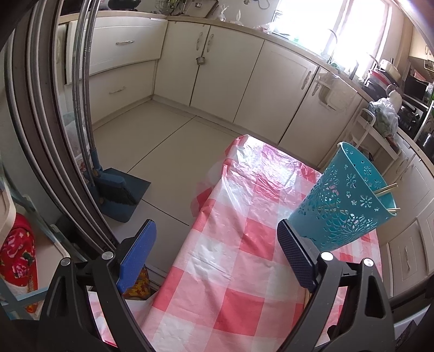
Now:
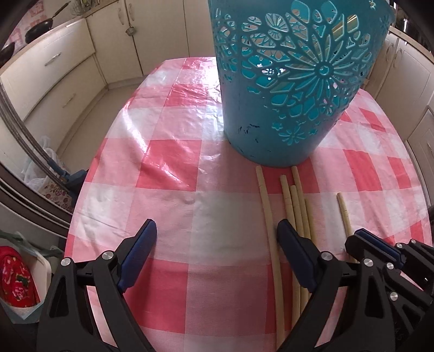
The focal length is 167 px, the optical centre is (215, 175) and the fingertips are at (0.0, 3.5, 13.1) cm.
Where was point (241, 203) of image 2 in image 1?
[291, 272]
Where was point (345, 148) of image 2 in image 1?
[341, 251]
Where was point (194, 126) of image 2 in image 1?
[272, 217]
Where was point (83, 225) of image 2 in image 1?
[193, 264]
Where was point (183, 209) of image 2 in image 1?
[265, 269]
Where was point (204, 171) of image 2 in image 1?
[277, 250]
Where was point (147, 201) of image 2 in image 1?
[246, 260]
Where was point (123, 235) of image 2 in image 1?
[229, 278]
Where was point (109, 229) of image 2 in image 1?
[219, 272]
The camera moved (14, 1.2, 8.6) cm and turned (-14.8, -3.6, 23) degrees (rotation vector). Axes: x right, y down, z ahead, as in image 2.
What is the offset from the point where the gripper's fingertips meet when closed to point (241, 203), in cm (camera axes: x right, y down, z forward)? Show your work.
In image 1: (291, 272)
Lens distortion: too large to triangulate
Depth by eye ≈ 12.8 cm
Right of the camera = (x − centre x) × depth / focal length = (241 − 215) × 12.8 / 167 = 2.0 cm
Down from the camera = (y − centre y) × depth / focal length = (203 − 175) × 12.8 / 167 = 2.1 cm
From the fingertips = (right, down, depth) − fingertips = (2.0, 2.1, 12.8) − (0.0, 3.5, 13.1) = (2.0, -1.4, -0.3) cm
Is that point where the fingertips would close? maybe
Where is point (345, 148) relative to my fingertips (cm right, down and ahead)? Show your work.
In image 1: (341, 251)
Lens distortion: too large to triangulate
Depth by eye ≈ 15.6 cm
Right of the camera ≈ 15.8 cm
Down from the camera ≈ -3.4 cm
From the fingertips = (right, down, depth) − fingertips = (15.8, -3.4, 15.6) − (0.0, 3.5, 13.1) = (15.8, -6.9, 2.5) cm
Is that point where the fingertips would close? no
